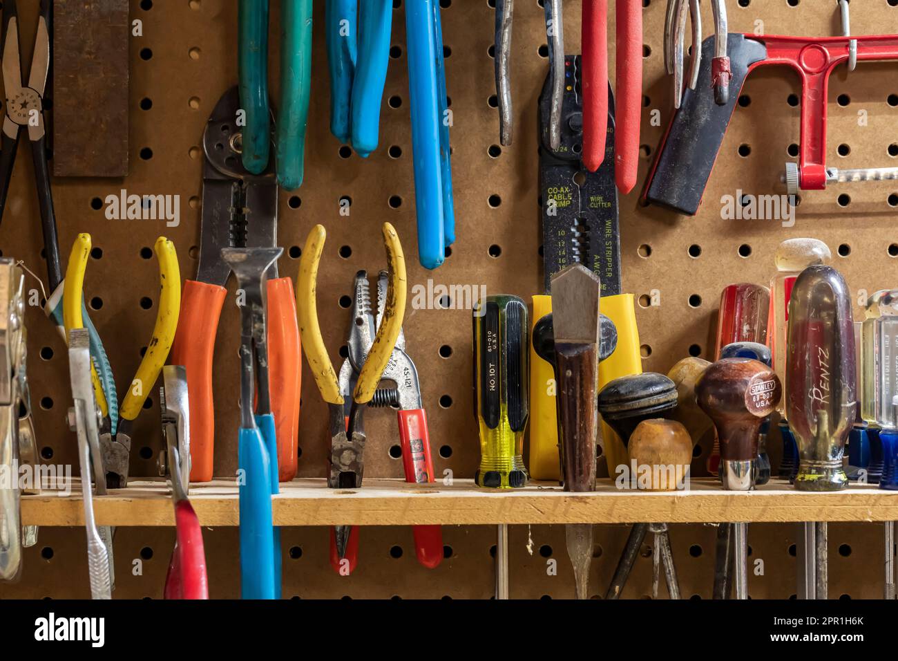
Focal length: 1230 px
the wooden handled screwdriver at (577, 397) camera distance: 56.7 cm
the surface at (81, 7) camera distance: 65.5 cm
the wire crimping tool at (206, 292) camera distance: 62.2 cm
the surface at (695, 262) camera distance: 67.0 cm
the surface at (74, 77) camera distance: 65.2 cm
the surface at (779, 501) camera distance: 56.3 cm
